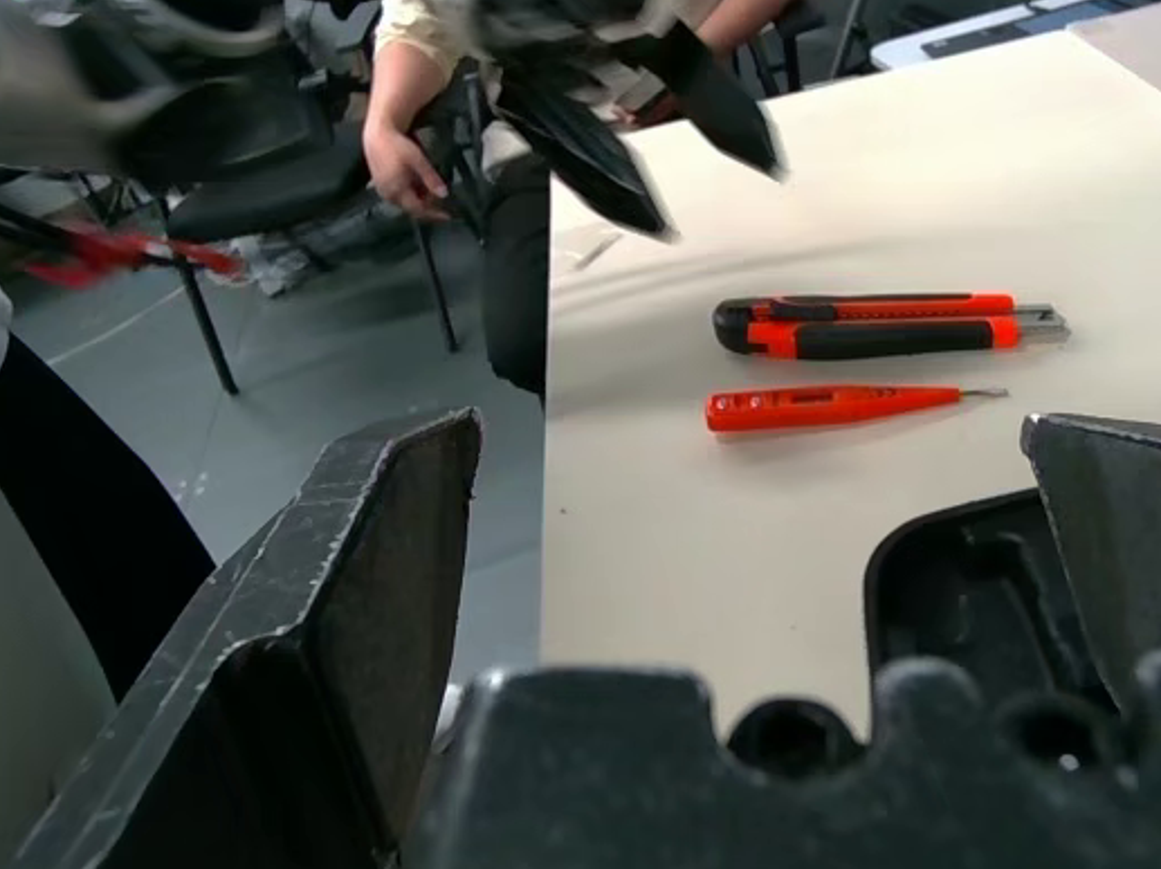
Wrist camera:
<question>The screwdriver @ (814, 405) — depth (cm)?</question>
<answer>I'd say 36.1 centimetres.</answer>
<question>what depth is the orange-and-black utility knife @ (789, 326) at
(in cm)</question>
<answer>Approximately 39.7 centimetres.</answer>
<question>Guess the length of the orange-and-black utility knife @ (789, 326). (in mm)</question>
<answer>Best guess, 148 millimetres.</answer>
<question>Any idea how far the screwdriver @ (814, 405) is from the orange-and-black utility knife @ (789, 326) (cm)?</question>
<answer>About 5.1 centimetres.</answer>
